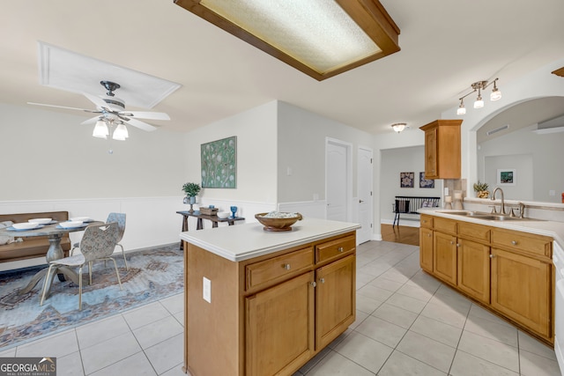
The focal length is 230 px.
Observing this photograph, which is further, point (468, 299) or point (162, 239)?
point (162, 239)

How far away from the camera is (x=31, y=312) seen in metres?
2.32

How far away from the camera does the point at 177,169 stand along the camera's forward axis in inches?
206

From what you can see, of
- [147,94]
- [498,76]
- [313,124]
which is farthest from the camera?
[313,124]

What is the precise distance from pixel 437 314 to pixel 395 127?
3161 mm

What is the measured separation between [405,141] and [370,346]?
14.2ft

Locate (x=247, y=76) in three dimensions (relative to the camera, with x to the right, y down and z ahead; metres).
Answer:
(-0.37, -1.20, 2.49)

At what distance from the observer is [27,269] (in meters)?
3.56

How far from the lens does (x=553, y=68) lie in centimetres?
221

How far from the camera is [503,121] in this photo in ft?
13.3

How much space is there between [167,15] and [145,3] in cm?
14

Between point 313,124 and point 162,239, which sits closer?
point 313,124

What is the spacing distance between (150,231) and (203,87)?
3374 mm

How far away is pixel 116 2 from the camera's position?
1.50 metres

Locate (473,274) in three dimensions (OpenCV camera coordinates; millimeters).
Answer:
(1997, 900, 2434)

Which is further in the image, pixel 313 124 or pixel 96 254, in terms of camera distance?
pixel 313 124

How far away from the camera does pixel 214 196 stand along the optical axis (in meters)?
4.48

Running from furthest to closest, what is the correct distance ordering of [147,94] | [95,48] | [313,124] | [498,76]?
[313,124] → [147,94] → [498,76] → [95,48]

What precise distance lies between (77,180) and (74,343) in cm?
320

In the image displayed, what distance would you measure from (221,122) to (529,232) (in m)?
4.16

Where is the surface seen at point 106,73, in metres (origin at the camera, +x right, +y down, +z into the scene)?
(-1.80, -1.17, 2.38)

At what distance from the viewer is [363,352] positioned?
176 cm

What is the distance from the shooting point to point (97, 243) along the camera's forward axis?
2.58 m
